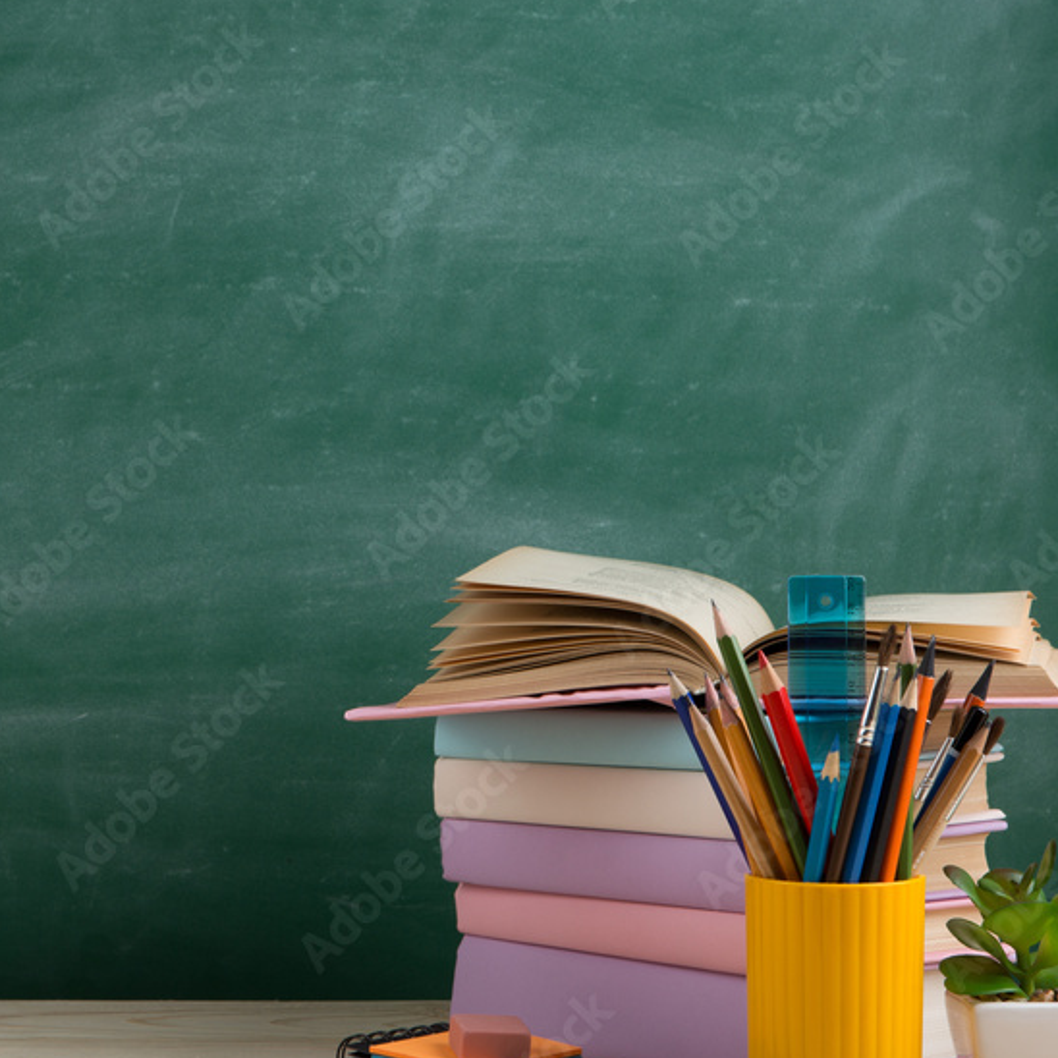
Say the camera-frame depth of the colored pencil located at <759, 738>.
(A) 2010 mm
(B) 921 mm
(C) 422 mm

(B)

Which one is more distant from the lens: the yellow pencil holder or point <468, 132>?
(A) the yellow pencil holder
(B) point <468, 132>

(B)

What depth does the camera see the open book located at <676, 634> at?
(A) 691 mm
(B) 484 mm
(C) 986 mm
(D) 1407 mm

(C)

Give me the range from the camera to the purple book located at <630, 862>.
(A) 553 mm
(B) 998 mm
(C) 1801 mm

(B)

